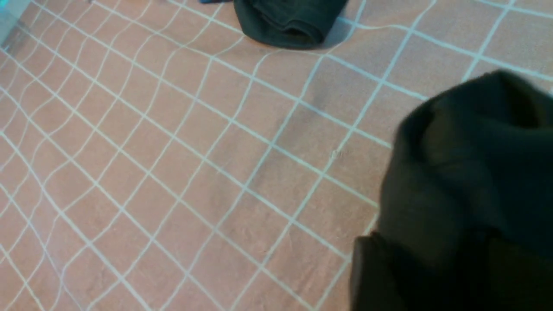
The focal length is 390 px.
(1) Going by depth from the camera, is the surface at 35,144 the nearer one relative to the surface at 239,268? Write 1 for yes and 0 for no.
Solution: 0
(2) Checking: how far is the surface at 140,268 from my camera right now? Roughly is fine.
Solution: 0.32 m
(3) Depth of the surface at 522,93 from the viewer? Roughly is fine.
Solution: 0.23 m
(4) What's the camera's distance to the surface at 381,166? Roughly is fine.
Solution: 0.26 m
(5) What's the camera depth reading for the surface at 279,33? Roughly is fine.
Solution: 0.33 m
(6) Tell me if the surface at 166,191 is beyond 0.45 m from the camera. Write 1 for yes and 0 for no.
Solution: 0
